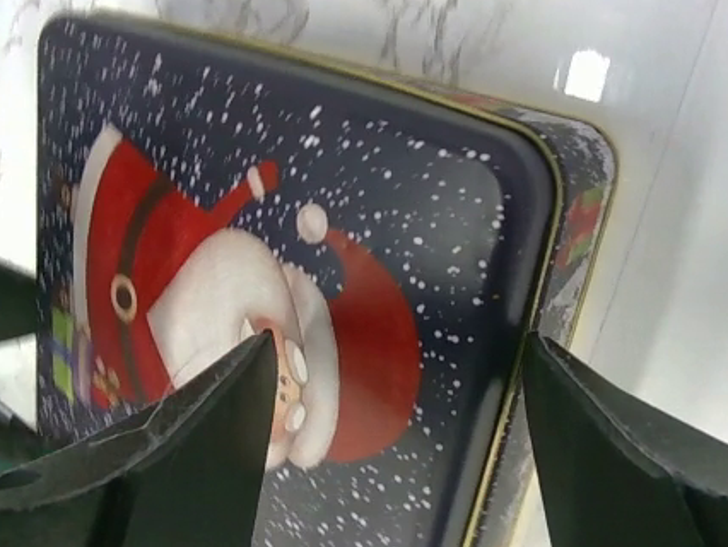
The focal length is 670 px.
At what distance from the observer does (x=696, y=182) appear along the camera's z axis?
0.16 metres

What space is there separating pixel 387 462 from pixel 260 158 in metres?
0.08

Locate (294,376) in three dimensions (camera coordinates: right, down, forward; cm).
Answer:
(-1.6, 2.5, 16.4)

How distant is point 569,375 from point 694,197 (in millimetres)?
79

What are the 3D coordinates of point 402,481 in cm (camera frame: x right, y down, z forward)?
(0.9, 4.6, 15.0)

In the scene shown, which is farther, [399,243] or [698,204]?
[698,204]

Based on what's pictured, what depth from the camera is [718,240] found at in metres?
0.16

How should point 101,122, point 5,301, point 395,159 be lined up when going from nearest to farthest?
point 395,159 → point 101,122 → point 5,301

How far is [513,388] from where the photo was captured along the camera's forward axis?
13.9 centimetres

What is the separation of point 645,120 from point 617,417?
101 mm

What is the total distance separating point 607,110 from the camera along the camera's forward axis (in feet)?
0.56

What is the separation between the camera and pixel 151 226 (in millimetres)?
188

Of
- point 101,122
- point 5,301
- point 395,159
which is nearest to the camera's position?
point 395,159

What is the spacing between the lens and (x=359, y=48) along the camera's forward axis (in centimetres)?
21.2

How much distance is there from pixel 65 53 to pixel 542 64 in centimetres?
13.8

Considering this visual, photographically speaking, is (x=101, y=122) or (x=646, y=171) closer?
(x=646, y=171)

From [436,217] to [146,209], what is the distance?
0.09 metres

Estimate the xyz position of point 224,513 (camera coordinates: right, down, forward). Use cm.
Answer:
(-2.2, 3.9, 11.0)

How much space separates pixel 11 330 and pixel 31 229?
0.364 feet

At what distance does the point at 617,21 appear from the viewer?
0.17 meters

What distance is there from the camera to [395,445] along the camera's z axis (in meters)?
0.15

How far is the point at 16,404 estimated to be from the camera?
0.40m

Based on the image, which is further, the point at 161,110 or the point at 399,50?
the point at 399,50
